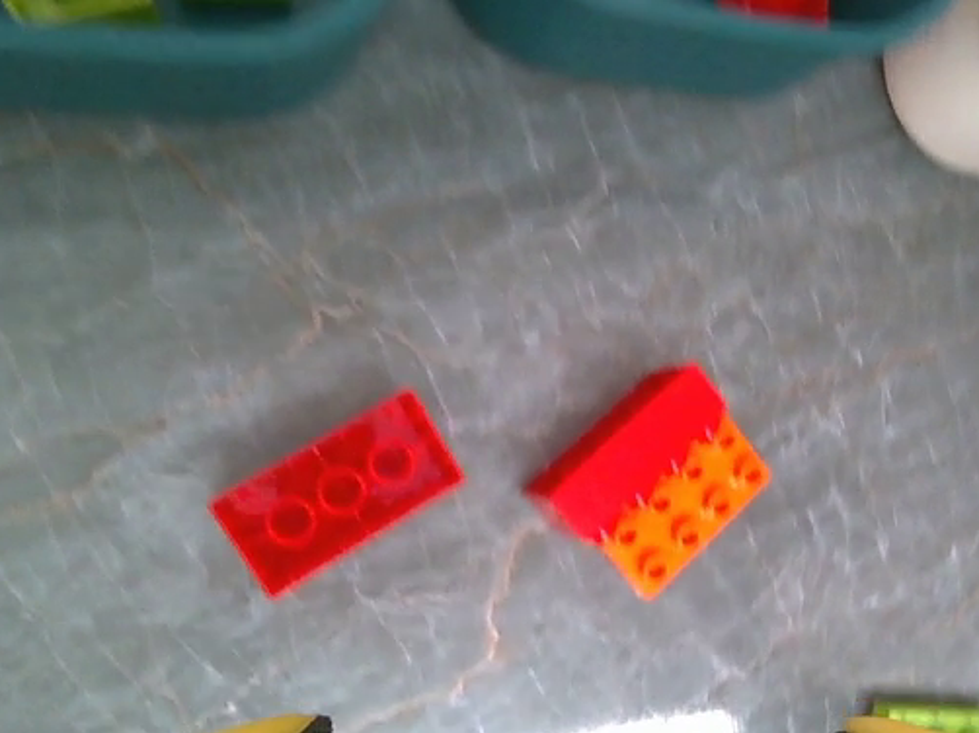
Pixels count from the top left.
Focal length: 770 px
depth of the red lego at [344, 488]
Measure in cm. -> The camera is 21.8 cm from the red lego at [344, 488].
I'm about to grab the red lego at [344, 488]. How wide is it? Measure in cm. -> 3.0 cm, roughly.
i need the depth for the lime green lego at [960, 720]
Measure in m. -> Depth: 0.299 m.
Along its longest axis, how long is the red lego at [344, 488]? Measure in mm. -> Best guess, 63 mm.
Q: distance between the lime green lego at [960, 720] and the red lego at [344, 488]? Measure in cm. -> Close to 25.0 cm.
